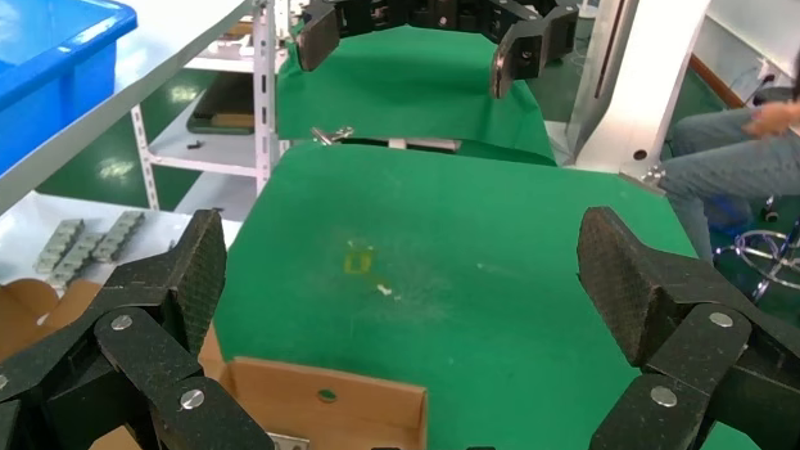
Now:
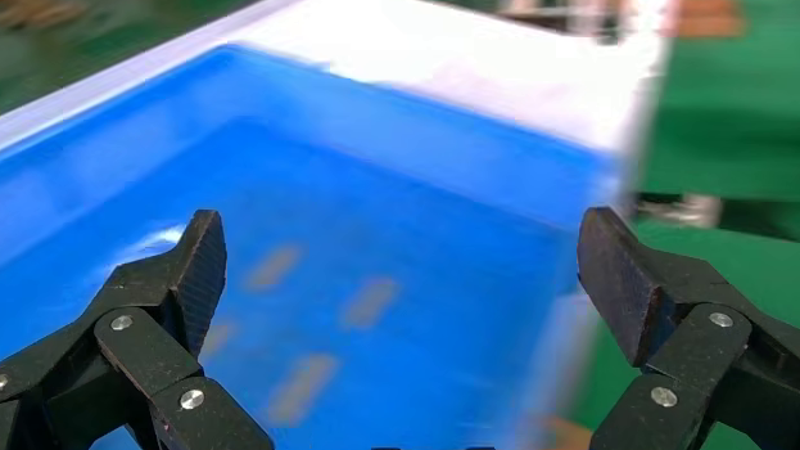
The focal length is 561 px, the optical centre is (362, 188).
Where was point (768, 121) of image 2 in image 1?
[432, 68]
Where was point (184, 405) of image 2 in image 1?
on the gripper
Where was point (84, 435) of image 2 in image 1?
on the gripper
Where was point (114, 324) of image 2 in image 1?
on the gripper
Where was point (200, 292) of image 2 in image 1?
on the gripper
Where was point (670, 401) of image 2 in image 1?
on the gripper
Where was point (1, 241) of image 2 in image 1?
out of view
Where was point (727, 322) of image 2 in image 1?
on the gripper
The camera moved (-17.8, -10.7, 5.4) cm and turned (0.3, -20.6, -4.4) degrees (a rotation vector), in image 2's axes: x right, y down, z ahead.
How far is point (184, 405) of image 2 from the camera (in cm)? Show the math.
Match in image 1: it moves with the camera, so can't triangulate
Depth by eye ≈ 8.2 cm
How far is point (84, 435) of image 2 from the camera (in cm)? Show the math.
Match in image 1: it moves with the camera, so can't triangulate
Depth by eye ≈ 10.0 cm
